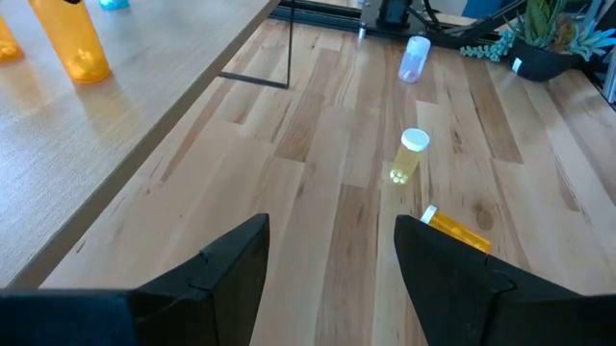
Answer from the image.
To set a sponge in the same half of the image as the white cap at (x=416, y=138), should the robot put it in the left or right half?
Right.
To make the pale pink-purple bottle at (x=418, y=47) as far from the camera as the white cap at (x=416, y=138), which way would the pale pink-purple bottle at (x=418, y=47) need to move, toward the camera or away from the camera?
Toward the camera.
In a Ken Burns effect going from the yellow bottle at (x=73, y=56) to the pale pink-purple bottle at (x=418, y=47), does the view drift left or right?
Right.
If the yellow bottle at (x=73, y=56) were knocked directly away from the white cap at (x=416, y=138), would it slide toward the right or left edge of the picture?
Left.
